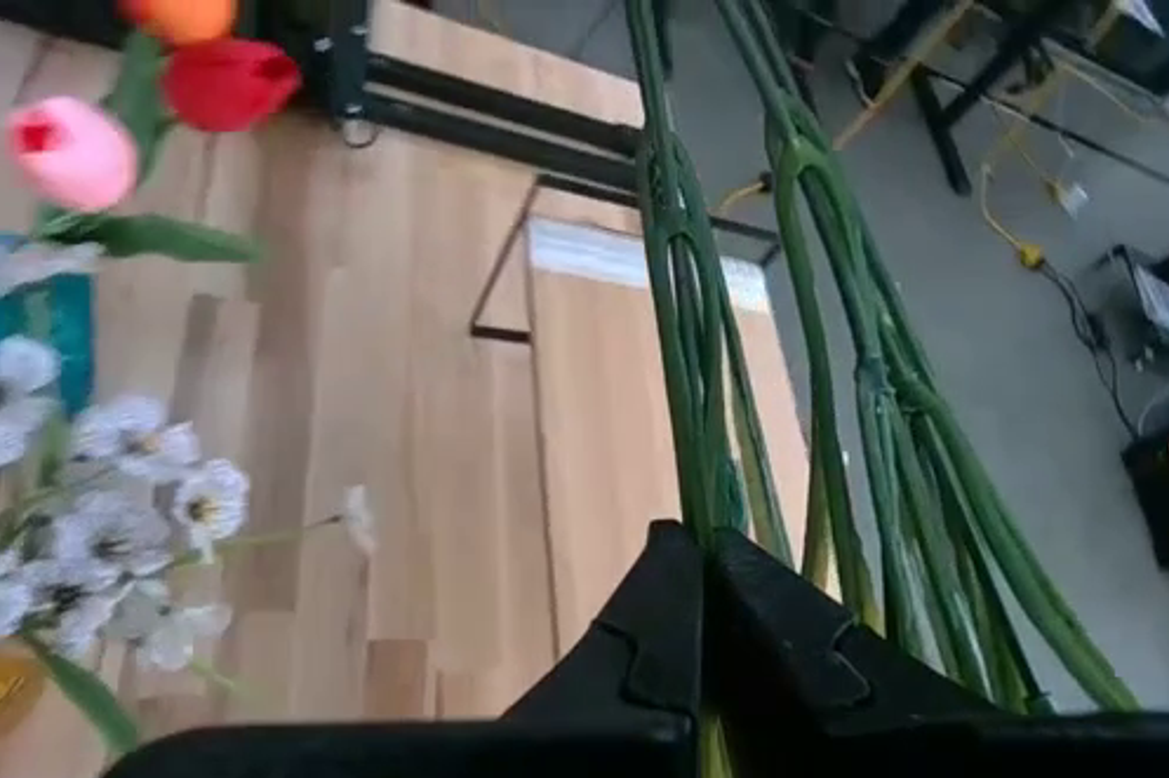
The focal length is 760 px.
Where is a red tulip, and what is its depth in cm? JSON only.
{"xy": [231, 81], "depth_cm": 25.6}
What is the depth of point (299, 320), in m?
0.575
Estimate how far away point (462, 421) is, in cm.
59.8
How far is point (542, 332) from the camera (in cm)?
48.5
